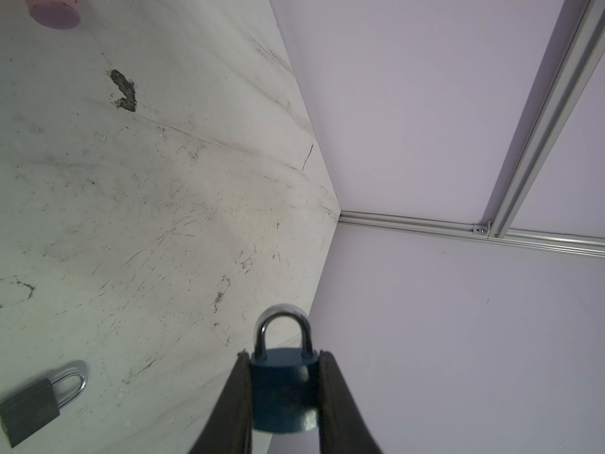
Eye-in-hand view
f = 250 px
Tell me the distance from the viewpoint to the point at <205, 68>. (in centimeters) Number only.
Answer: 29
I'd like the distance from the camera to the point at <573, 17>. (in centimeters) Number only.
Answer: 32
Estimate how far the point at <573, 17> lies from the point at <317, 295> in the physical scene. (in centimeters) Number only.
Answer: 66
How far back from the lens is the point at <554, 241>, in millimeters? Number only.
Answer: 607
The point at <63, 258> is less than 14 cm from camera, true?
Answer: Nope
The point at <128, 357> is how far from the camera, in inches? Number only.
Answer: 10
